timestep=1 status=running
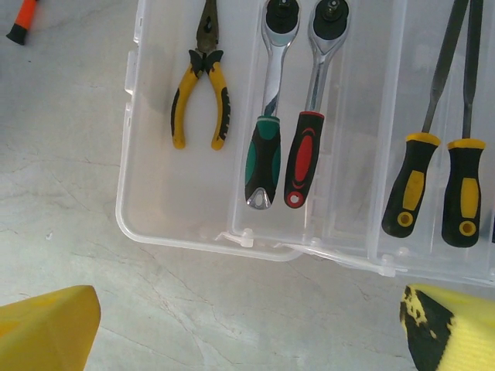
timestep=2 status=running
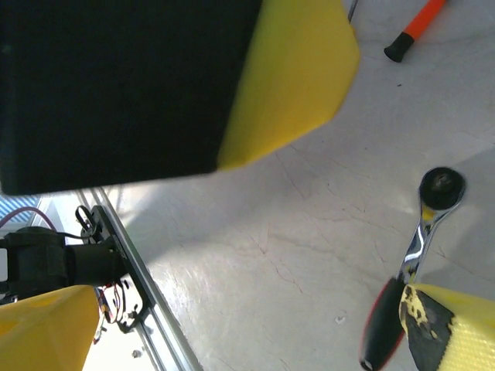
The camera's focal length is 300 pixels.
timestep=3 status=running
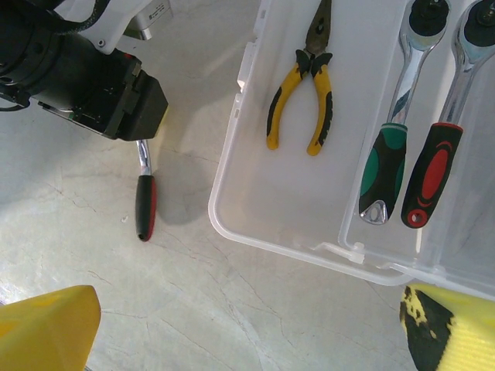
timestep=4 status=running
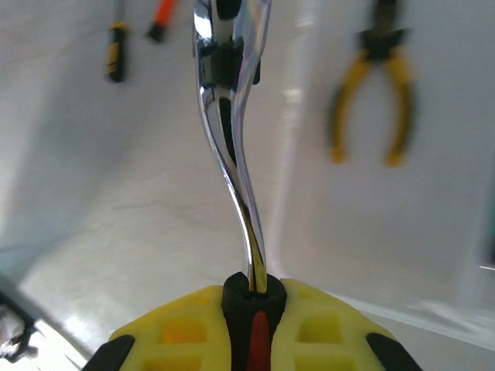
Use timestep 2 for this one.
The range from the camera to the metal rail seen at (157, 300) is 387 millimetres.
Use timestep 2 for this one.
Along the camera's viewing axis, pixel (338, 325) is 244 millimetres out.
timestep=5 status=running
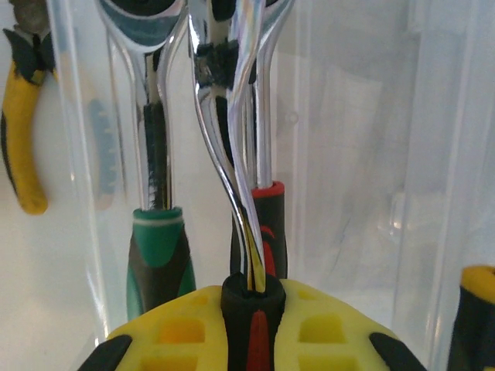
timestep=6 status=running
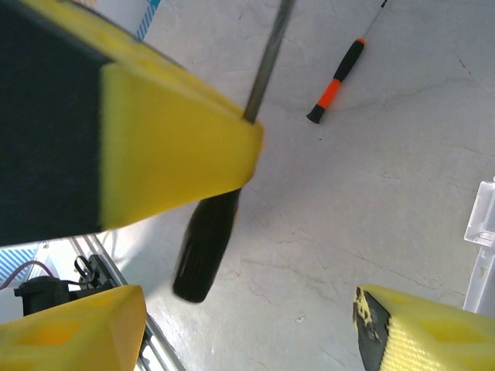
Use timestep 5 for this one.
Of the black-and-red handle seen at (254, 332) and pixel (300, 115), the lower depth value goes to the black-and-red handle seen at (254, 332).
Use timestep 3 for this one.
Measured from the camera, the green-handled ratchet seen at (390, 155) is 189 millimetres away.
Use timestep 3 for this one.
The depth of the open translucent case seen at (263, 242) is 222 millimetres.
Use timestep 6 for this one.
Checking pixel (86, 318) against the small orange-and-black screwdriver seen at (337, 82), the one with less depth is pixel (86, 318).
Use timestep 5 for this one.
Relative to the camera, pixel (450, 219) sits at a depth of 195 millimetres.
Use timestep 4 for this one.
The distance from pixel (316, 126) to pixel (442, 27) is 105 millimetres.
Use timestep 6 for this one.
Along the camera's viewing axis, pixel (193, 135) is 67 millimetres out.
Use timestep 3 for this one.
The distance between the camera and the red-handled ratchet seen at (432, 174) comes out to 183 millimetres.
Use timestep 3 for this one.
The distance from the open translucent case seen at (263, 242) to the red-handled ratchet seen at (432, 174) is 118 millimetres.
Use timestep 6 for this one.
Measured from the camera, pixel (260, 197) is 364 millimetres away.
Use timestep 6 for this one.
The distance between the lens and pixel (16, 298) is 377 millimetres.
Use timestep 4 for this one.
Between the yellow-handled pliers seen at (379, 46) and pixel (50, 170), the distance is 378 millimetres.
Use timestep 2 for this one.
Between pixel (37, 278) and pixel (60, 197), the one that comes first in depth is pixel (37, 278).
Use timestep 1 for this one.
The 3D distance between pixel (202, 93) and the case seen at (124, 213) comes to 139 millimetres.
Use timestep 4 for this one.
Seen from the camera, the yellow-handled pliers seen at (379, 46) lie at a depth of 214 millimetres.
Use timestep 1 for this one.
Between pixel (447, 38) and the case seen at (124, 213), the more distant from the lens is the case seen at (124, 213).
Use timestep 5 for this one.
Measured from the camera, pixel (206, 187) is 181 millimetres away.
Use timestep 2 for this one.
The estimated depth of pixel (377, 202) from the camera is 235 millimetres.
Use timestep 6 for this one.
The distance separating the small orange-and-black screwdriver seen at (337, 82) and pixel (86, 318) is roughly 317 millimetres.
